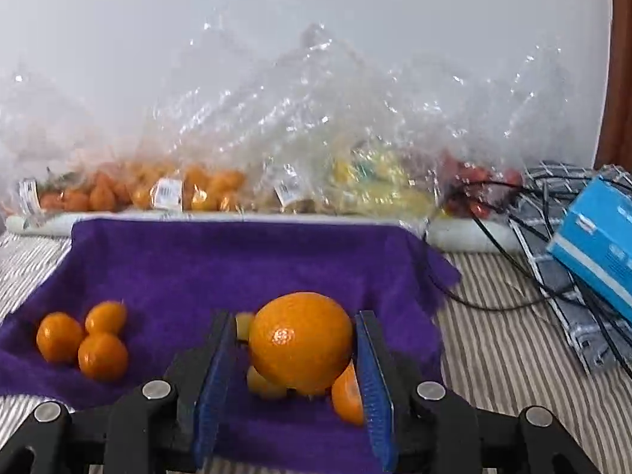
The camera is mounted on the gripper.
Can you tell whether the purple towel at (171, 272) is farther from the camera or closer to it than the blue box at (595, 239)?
Farther.
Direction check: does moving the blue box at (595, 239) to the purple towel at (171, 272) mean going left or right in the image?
Left.
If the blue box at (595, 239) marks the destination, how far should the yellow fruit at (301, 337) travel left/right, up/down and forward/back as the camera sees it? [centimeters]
24.5 cm to the right, 2.1 cm up and 12.5 cm forward.
